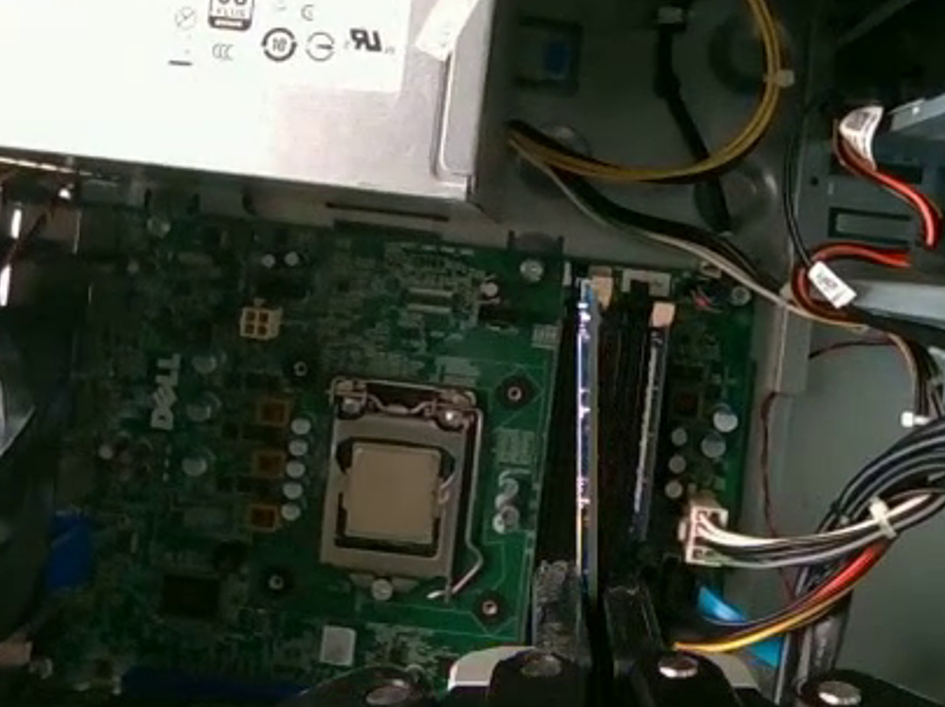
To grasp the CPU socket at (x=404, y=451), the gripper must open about 5.0cm.
